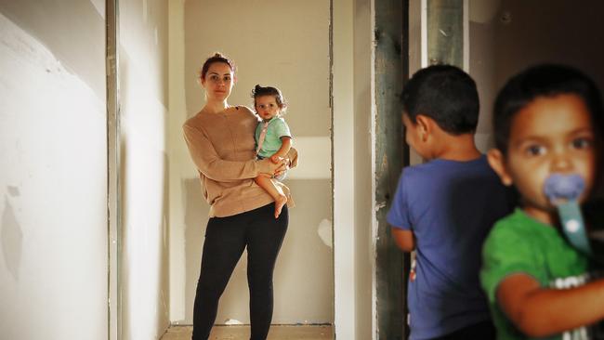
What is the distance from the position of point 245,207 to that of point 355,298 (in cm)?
67

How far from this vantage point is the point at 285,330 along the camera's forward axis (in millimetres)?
3561

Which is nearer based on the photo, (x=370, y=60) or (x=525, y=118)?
(x=525, y=118)

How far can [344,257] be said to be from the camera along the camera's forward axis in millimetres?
2686

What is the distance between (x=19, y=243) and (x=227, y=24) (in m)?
2.51

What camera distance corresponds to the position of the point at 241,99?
3693 millimetres

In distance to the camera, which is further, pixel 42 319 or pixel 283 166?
pixel 283 166

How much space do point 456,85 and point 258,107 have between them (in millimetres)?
1720

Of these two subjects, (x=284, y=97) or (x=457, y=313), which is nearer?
(x=457, y=313)

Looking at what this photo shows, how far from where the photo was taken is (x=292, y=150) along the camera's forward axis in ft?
9.04

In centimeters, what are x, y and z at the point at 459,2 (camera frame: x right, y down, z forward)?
(38, -40, 135)

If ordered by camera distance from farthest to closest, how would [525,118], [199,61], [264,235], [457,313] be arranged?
[199,61] > [264,235] > [457,313] > [525,118]

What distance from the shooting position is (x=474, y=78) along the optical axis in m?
1.36

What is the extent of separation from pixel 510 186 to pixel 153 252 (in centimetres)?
244

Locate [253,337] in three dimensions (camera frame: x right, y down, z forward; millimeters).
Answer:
(-219, 752, 2521)

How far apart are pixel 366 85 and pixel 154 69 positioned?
152 centimetres

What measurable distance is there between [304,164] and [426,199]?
255cm

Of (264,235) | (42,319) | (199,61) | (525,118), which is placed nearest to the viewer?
(525,118)

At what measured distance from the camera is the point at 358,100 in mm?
2443

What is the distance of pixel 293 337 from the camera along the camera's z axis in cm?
339

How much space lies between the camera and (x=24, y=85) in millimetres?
1512

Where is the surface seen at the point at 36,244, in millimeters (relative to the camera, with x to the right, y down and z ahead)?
(-751, 212, 1593)

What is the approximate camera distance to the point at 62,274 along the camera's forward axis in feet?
5.83
